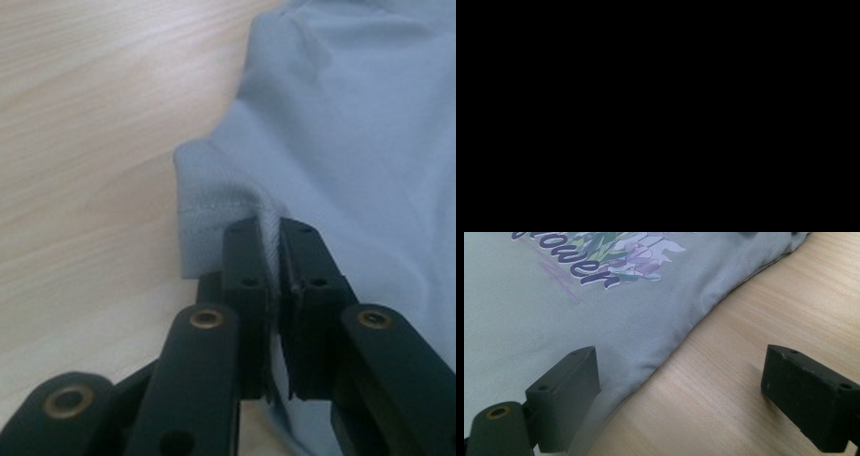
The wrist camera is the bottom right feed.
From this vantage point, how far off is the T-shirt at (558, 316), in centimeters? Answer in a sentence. The distance from the camera to the T-shirt at (558, 316) comes out to 12.3 cm.
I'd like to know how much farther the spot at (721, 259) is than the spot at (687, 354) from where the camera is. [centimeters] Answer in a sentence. Taking the spot at (687, 354) as the reference, the spot at (721, 259) is farther away by 2.5 cm.
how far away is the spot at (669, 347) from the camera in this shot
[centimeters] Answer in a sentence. Measured from the camera, the spot at (669, 347) is 10.5 cm away.
